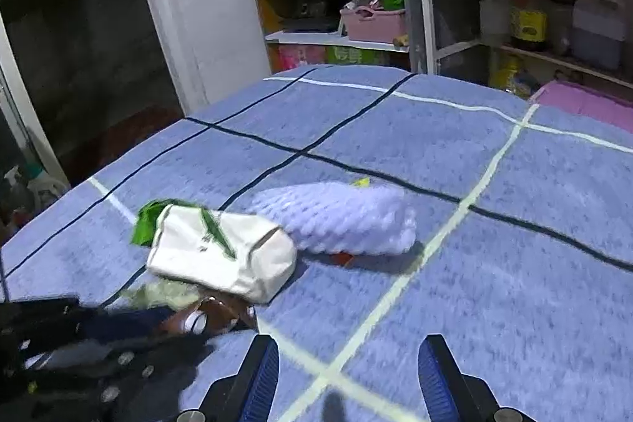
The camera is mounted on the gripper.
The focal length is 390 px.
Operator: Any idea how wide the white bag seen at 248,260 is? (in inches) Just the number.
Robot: 1.9
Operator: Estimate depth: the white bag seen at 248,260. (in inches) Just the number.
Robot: 8.5
